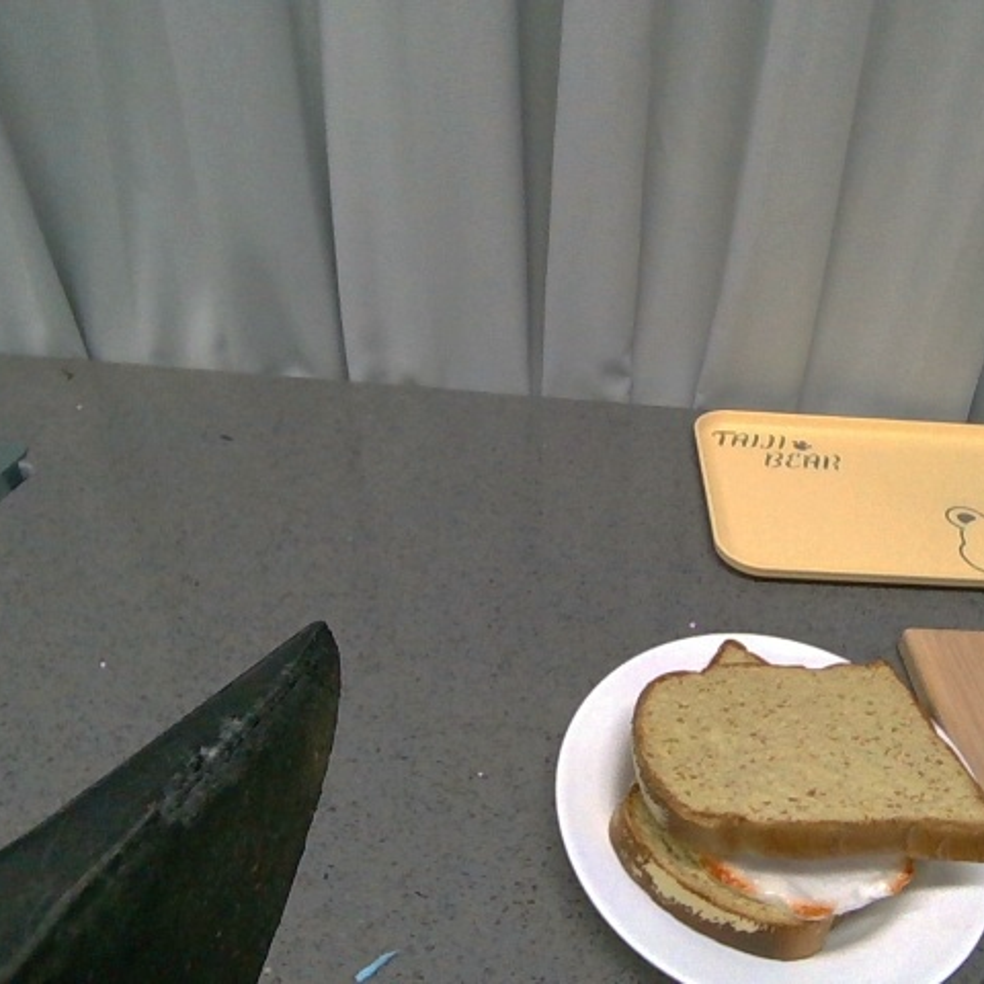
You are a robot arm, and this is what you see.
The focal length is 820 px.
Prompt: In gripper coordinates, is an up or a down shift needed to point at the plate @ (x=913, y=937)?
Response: down

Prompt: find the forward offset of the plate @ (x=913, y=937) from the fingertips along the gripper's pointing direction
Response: 12.0 cm

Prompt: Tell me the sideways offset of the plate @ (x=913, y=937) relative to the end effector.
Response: 11.9 cm to the right

